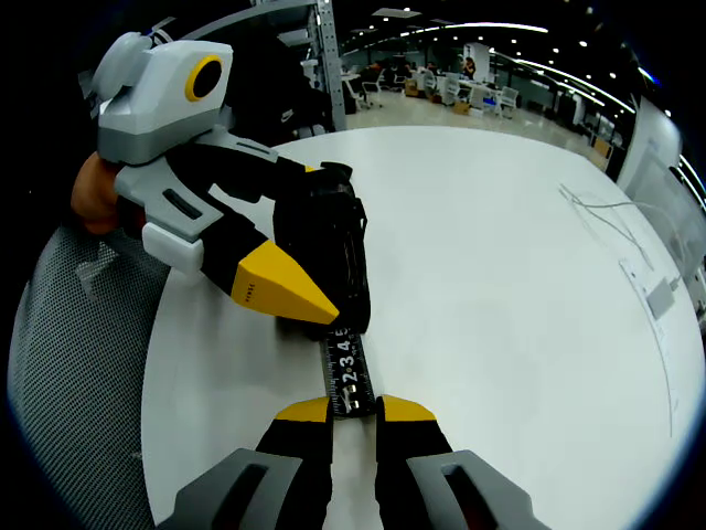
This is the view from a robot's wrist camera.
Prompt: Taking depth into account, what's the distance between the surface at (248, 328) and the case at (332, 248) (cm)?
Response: 9.5 centimetres

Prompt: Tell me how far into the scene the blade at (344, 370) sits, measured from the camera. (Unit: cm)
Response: 11.5 centimetres

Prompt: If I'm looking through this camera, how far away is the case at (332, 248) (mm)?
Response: 115 millimetres

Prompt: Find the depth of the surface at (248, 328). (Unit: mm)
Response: 159 millimetres

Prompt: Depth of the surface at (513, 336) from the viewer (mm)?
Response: 133 millimetres

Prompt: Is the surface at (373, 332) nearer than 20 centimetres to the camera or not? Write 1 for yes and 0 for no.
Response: 1

